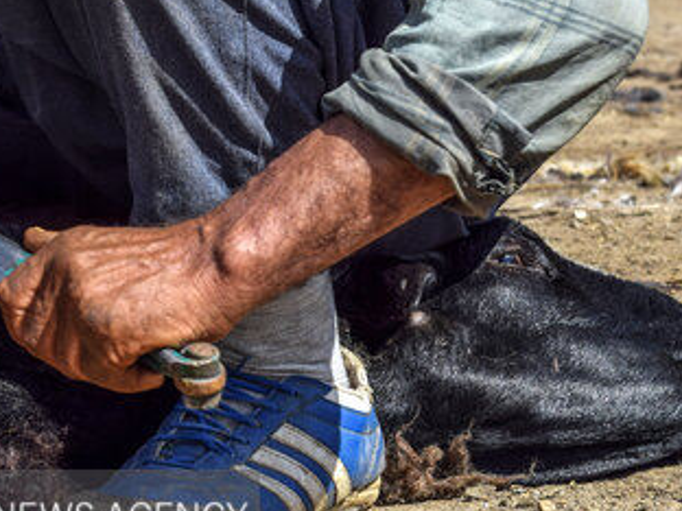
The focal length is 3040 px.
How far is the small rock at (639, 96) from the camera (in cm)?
582.4
